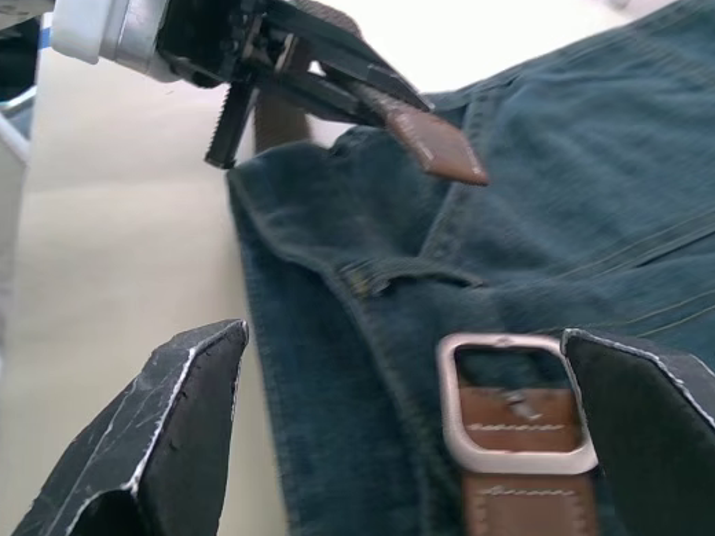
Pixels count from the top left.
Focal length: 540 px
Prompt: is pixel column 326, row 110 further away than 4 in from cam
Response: yes

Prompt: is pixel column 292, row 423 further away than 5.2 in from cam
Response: yes

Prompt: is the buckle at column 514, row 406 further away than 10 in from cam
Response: no

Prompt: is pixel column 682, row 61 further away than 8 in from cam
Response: yes

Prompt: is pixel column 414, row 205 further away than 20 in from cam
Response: no

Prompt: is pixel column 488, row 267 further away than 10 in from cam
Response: no

